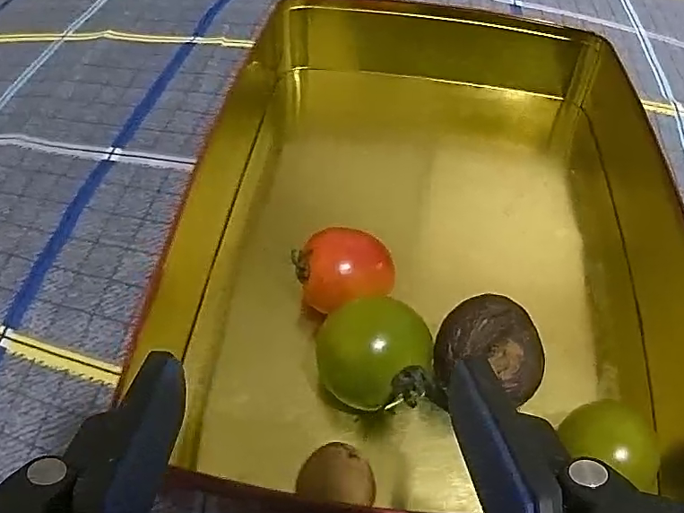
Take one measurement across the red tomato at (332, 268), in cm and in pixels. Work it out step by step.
True size ~ 3.3 cm
Opposite edges: (298, 280), (388, 251)
Size in pixels = sqrt((388 - 298)**2 + (280 - 251)**2) = 95 px
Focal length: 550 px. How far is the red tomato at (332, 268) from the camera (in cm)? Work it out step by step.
Depth = focal length * true size / size in pixels = 550 * 3.3 / 95 = 19.1 cm
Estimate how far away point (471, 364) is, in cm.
10.6
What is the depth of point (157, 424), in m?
0.09
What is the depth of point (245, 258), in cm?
21.8
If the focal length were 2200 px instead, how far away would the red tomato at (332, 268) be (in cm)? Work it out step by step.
Depth = focal length * true size / size in pixels = 2200 * 3.3 / 95 = 76.4 cm
